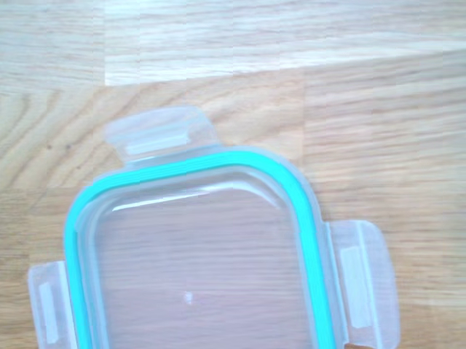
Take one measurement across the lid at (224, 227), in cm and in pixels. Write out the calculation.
Physical size ~ 14.6 cm
Endpoints: (65, 227), (373, 227)
Size in pixels = 373 - 65 = 308 px
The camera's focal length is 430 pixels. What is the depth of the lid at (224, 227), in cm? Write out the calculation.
Depth = focal length * physical size / size in pixels = 430 * 14.6 / 308 = 20.4 cm
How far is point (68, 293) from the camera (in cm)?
22.1
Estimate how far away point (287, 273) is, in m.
0.191
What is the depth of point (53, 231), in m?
0.230
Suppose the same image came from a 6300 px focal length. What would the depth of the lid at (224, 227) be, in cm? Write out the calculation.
Depth = focal length * physical size / size in pixels = 6300 * 14.6 / 308 = 298.6 cm
